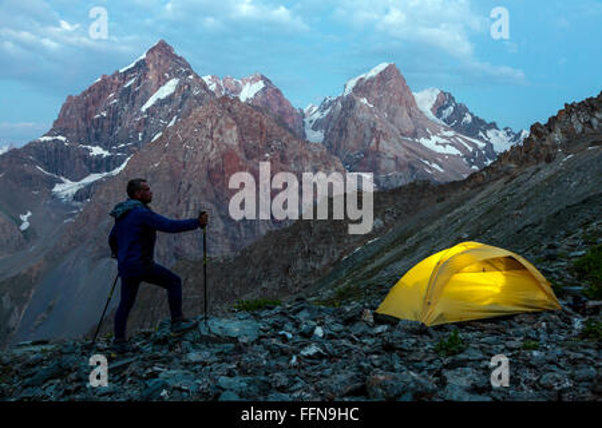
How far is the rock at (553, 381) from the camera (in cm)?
584.4
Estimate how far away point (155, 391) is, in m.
6.203
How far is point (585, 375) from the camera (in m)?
5.891
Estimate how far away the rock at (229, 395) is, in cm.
588.7
